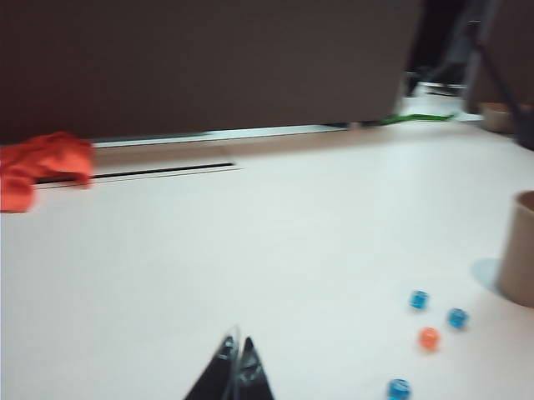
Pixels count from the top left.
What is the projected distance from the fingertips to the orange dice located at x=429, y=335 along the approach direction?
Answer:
The orange dice located at x=429, y=335: 0.148 m.
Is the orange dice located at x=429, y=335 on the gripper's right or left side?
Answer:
Hmm, right.
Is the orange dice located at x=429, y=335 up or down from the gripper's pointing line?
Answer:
Move the gripper down.
